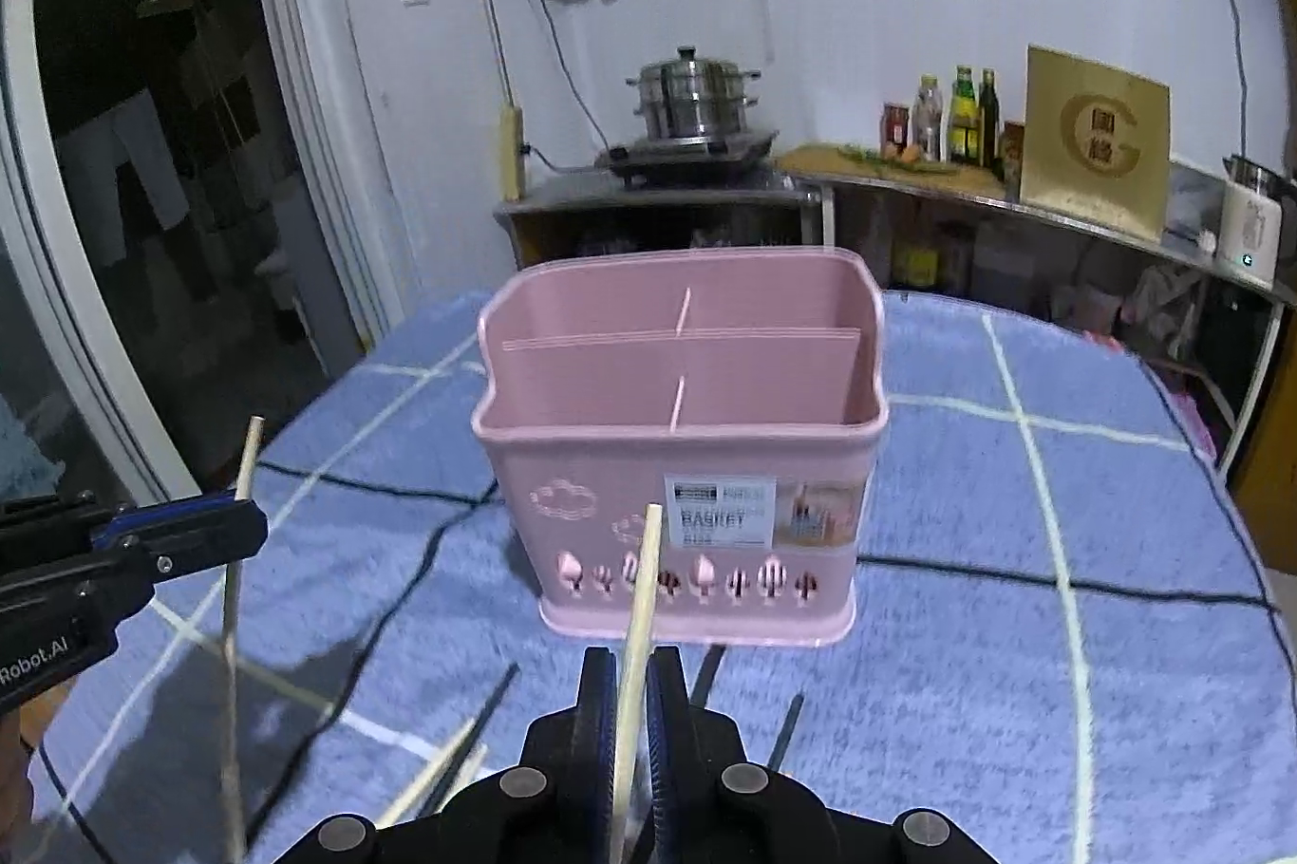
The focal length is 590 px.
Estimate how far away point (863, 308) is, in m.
0.19
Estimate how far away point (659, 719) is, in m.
0.09
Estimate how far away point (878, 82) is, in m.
1.02
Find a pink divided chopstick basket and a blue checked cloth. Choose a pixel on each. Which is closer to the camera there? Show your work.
Pink divided chopstick basket: pixel (715, 385), depth ≈ 22.0 cm
Blue checked cloth: pixel (1063, 664), depth ≈ 20.0 cm
Depths: 20.0 < 22.0
Answer: blue checked cloth
